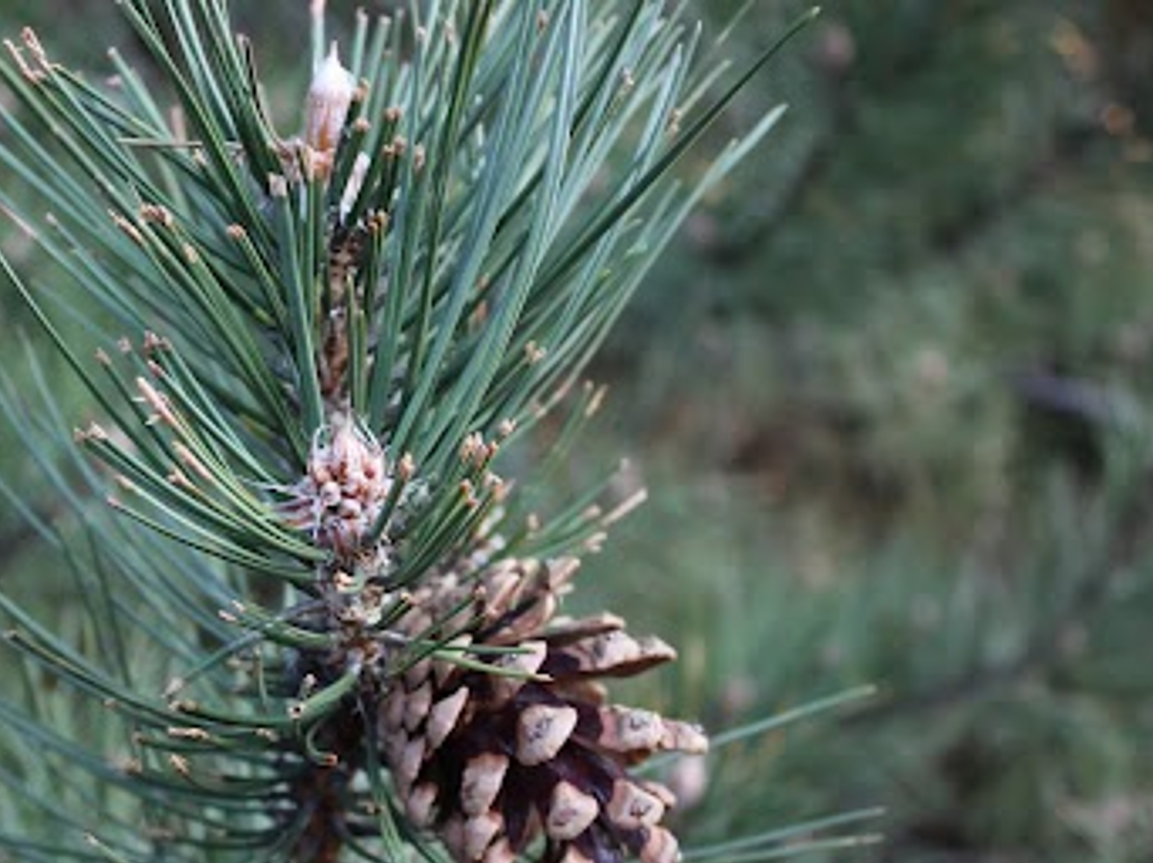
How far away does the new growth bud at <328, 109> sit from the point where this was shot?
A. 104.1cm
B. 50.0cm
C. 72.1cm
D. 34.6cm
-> D. 34.6cm
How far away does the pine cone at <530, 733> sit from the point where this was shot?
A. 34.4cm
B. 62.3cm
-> A. 34.4cm
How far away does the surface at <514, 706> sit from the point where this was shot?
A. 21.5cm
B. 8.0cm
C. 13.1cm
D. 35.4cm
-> D. 35.4cm
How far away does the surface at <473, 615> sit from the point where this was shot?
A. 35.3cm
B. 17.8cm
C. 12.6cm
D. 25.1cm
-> A. 35.3cm
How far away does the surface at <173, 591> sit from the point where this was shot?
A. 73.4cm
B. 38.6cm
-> B. 38.6cm
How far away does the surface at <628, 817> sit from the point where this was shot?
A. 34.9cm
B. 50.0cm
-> A. 34.9cm
